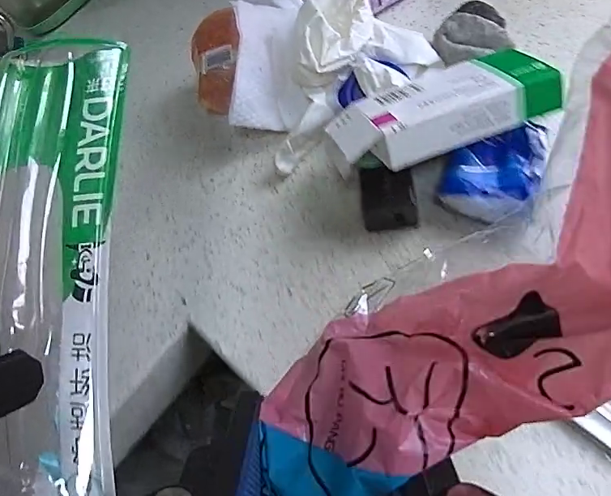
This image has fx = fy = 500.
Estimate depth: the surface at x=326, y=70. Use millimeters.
295
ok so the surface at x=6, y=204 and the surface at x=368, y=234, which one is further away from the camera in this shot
surface at x=368, y=234
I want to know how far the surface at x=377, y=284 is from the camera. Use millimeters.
259
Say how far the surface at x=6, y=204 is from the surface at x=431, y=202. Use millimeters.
216
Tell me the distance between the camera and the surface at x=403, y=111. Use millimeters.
243
